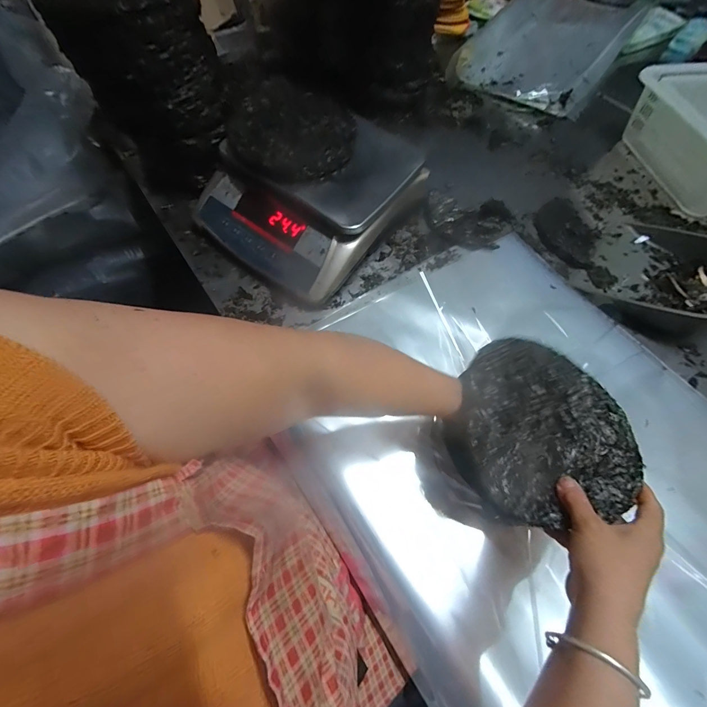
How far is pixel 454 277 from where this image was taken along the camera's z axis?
55.8cm

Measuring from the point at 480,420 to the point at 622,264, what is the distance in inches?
19.04

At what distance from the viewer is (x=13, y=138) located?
66.0cm

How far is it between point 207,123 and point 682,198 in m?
0.925

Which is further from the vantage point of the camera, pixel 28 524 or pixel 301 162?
pixel 301 162

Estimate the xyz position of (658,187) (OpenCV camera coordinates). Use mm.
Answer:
(627, -341, 695)

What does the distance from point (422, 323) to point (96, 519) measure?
1.482ft

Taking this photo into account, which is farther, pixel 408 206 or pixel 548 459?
pixel 408 206

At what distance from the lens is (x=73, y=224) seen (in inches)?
27.71

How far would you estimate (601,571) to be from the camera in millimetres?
279

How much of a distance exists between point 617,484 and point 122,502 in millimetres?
403

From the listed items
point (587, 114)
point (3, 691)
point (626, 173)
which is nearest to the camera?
point (3, 691)

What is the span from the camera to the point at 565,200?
0.660 metres

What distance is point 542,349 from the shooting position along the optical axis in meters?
0.408

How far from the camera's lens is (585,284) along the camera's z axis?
56.7 cm

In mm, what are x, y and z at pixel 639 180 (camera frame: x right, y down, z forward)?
(594, -359, 704)

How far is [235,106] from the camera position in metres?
0.579

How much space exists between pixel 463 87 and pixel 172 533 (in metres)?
1.077

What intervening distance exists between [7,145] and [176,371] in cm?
84.2

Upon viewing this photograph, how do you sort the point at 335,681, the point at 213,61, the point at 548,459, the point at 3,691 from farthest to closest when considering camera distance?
the point at 213,61
the point at 548,459
the point at 335,681
the point at 3,691

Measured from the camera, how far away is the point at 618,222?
25.17 inches

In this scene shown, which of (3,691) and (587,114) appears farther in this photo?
(587,114)

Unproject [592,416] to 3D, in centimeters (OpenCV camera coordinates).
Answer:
(26.4, 7.0, 37.5)
